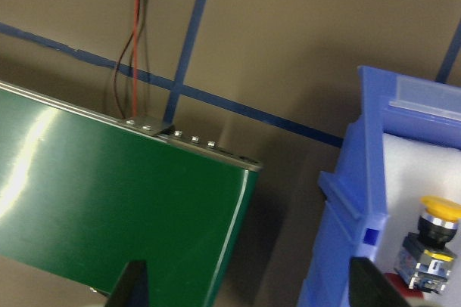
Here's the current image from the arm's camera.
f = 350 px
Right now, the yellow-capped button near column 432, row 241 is two hundred twenty-two millimetres from the gripper tips.
